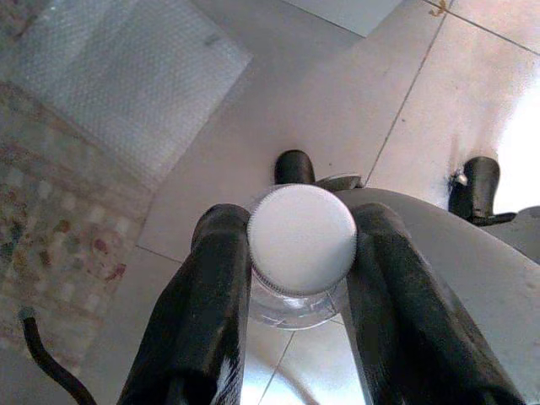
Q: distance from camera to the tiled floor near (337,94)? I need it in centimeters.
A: 58.4 centimeters
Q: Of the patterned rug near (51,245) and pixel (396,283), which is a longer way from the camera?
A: the patterned rug near (51,245)
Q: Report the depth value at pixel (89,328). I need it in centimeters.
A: 66.2 centimeters
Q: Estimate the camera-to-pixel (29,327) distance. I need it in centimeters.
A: 62.5 centimeters
